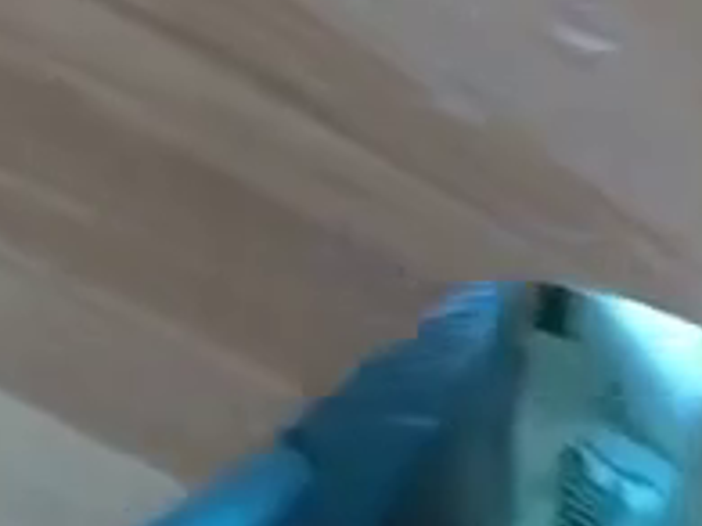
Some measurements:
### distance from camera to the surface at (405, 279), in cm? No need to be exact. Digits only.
11

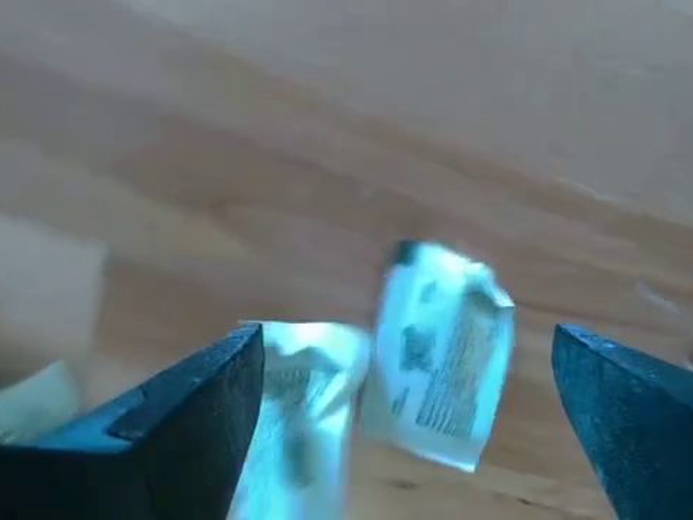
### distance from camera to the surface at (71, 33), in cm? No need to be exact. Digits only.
9

